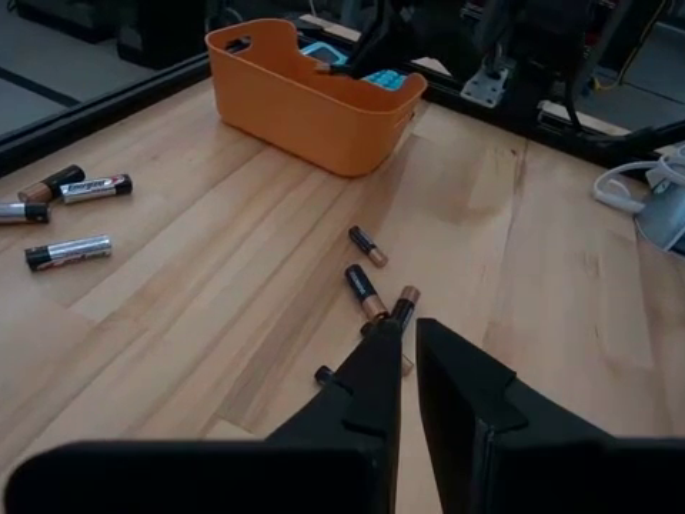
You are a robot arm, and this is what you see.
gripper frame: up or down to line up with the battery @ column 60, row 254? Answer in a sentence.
Move the gripper down.
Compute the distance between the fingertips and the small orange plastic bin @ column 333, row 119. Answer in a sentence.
That's about 33.9 centimeters.
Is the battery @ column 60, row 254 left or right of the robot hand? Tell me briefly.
Left for the battery @ column 60, row 254.
